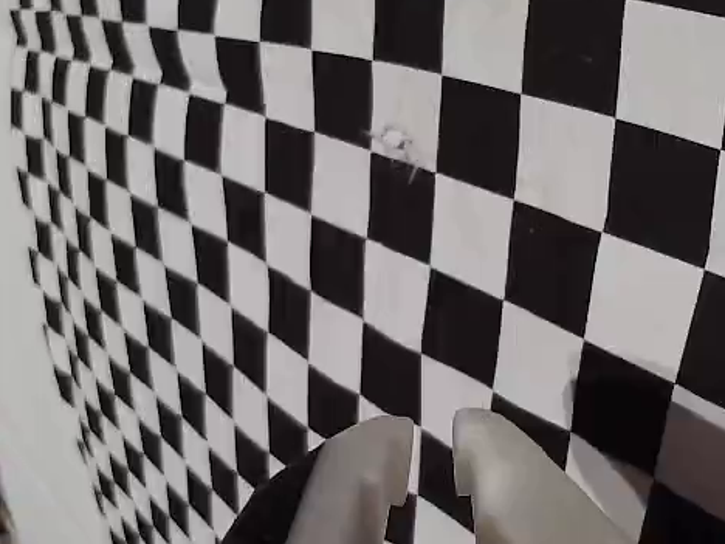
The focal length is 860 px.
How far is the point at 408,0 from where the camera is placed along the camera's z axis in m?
0.161

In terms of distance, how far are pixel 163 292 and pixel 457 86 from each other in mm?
157

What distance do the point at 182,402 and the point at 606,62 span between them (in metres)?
0.209

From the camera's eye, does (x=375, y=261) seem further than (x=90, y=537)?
No

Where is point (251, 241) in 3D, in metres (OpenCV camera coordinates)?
(-0.030, -0.008, 0.228)

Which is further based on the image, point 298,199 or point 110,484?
point 110,484

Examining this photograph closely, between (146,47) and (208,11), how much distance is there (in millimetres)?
44

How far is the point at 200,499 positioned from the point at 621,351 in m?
0.207

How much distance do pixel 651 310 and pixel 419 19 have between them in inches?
2.82

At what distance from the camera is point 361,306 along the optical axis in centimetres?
19.7

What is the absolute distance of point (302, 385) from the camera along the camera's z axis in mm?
225

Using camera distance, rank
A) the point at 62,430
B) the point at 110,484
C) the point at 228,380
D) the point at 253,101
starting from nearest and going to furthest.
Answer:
the point at 253,101 → the point at 228,380 → the point at 110,484 → the point at 62,430

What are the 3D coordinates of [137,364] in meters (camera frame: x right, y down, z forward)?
(-0.088, 0.036, 0.320)

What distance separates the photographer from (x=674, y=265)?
13.0 cm

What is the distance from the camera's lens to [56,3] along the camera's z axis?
30.3cm

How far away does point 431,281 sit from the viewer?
17.6 centimetres

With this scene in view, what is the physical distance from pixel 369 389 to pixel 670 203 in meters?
0.097

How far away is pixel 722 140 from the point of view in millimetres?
117

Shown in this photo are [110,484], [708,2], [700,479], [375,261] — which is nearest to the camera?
[708,2]

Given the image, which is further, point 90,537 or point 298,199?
point 90,537

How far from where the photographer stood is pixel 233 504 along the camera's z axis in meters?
0.281

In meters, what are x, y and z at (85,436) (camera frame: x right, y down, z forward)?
(-0.140, 0.082, 0.404)

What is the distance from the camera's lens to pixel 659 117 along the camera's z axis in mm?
126
